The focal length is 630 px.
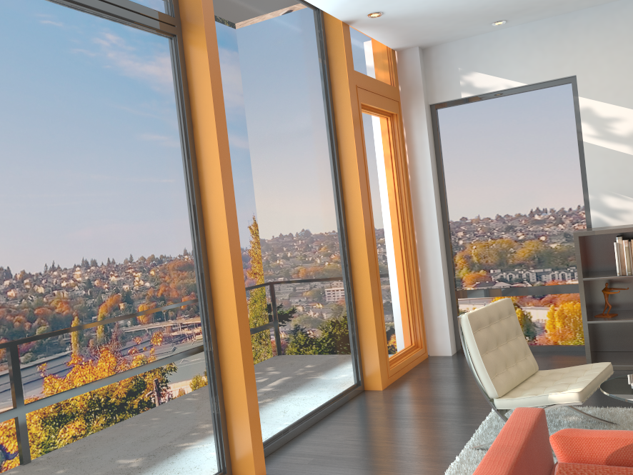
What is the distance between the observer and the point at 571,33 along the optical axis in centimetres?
587

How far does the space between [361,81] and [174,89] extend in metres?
2.38

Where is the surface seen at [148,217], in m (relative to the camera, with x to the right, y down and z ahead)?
(-0.90, -0.11, 3.36)

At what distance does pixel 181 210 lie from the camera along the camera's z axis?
360 cm

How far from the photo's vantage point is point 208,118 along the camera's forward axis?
3.66 meters

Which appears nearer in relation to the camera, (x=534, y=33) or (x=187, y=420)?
(x=187, y=420)

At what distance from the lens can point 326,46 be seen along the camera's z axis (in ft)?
17.8

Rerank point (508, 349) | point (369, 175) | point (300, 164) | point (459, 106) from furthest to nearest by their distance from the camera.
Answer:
point (459, 106)
point (369, 175)
point (300, 164)
point (508, 349)

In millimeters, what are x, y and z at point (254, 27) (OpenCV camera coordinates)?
(-437, -1485, 4491)

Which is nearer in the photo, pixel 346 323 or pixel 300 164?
pixel 300 164

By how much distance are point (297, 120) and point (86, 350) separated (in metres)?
2.62

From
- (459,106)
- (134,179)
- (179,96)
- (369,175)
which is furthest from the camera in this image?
(459,106)

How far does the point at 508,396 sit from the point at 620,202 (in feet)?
9.64

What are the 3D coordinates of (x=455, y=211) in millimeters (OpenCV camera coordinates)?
(1429, -272, 6539)

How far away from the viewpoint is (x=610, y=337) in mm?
5721

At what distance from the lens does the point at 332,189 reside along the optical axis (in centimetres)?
535

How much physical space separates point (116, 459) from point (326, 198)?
9.25 feet

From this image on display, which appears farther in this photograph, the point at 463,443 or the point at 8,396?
the point at 463,443

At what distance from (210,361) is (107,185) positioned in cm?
120

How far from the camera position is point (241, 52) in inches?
170

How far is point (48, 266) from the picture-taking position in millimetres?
2782

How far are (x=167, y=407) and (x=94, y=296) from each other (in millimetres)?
766

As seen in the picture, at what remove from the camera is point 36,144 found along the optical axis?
9.14 feet
